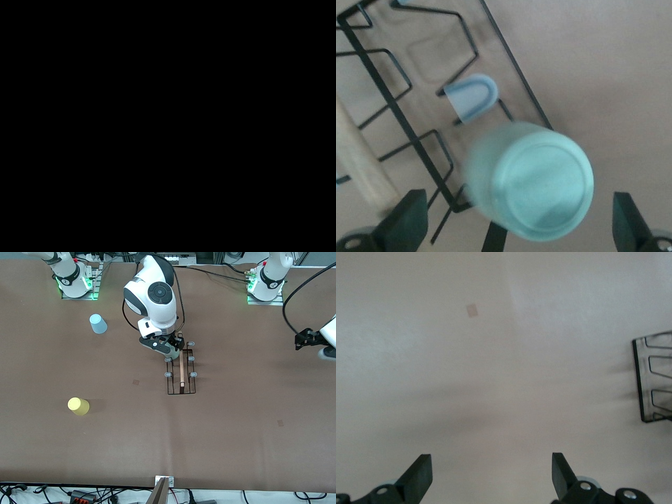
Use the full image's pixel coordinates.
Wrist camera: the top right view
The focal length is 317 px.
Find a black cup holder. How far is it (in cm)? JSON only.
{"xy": [456, 61], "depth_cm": 30.9}
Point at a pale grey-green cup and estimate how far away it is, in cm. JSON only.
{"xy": [529, 183], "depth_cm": 17.3}
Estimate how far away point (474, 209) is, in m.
0.34
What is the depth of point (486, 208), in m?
0.19
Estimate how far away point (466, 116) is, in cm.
26.2
